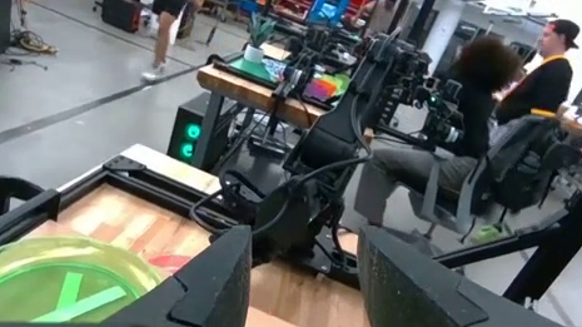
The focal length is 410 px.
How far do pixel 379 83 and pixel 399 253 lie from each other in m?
0.500

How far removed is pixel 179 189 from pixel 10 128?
2132 millimetres

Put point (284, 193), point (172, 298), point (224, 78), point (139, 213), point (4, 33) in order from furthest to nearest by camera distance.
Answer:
1. point (4, 33)
2. point (224, 78)
3. point (139, 213)
4. point (284, 193)
5. point (172, 298)

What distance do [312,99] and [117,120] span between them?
1.720m

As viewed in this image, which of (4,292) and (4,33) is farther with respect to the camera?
(4,33)

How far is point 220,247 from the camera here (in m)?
0.087

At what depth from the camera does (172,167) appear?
2.703 ft

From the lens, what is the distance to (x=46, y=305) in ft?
0.947

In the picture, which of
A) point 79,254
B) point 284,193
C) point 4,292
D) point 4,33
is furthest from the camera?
point 4,33

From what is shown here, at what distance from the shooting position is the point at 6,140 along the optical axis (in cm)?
216.8

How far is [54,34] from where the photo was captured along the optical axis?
154.72 inches

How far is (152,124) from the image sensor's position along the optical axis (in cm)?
295.1

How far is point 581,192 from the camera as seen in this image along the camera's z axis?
23.55 inches

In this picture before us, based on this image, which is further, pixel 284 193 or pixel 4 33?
pixel 4 33

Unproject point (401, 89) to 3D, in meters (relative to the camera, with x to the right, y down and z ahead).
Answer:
(0.161, -0.108, 0.606)

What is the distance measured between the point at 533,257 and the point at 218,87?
1312 millimetres

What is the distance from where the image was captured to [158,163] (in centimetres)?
81.5

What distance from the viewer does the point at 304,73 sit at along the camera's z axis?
1.762m

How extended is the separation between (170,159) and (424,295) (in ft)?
2.714

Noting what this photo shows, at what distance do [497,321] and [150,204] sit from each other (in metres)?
0.691

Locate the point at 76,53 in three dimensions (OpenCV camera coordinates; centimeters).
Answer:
(-200.3, -103.0, 370.5)

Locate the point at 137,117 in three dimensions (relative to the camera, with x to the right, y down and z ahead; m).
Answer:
(-1.147, -0.344, 2.972)

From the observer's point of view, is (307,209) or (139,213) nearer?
(307,209)
